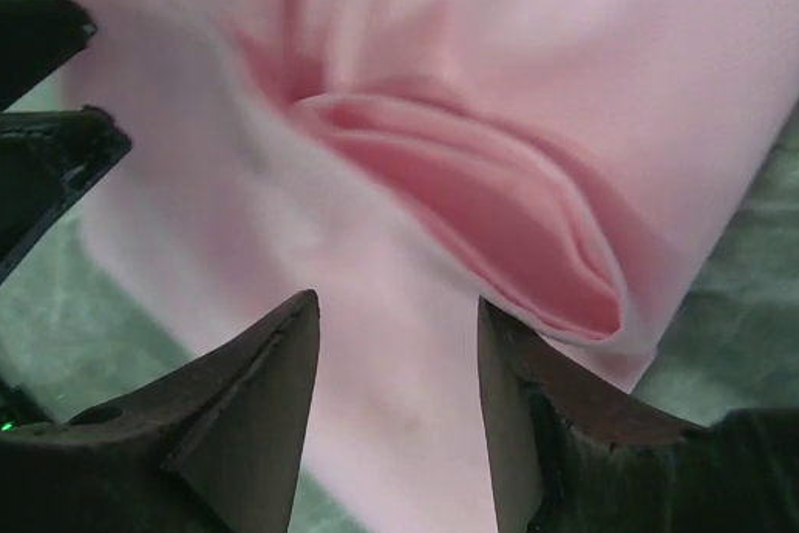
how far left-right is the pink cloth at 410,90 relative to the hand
right: 0.3 centimetres
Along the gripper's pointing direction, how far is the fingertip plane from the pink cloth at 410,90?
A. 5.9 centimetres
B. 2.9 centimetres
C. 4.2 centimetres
C.
